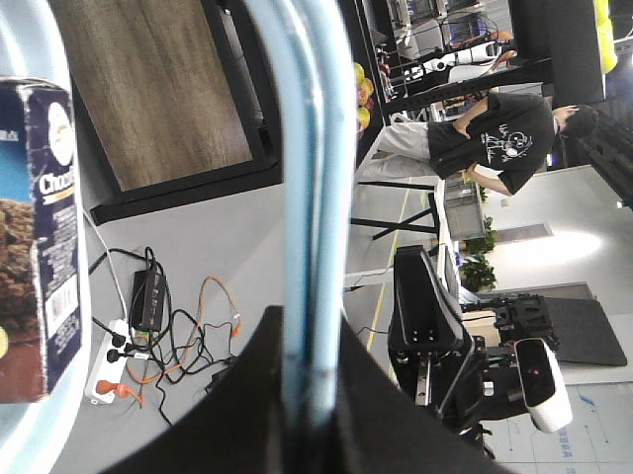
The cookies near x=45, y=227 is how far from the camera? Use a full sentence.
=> The z-distance from the camera to the cookies near x=45, y=227 is 8.4 in.
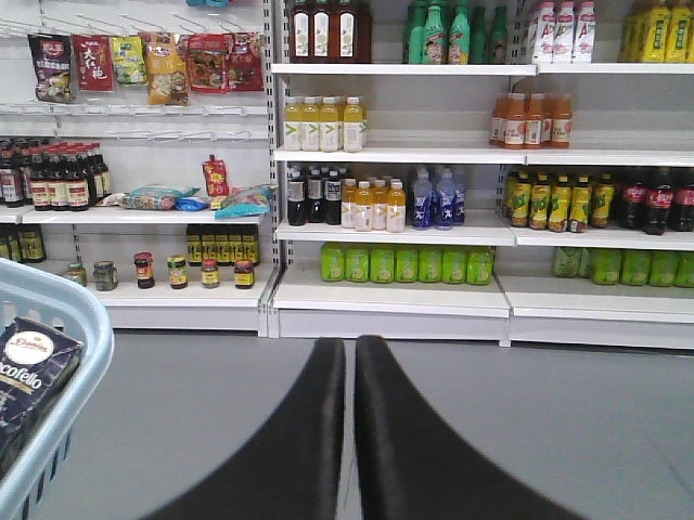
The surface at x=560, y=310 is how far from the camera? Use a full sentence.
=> The z-distance from the camera to the surface at x=560, y=310 is 77.5 in.
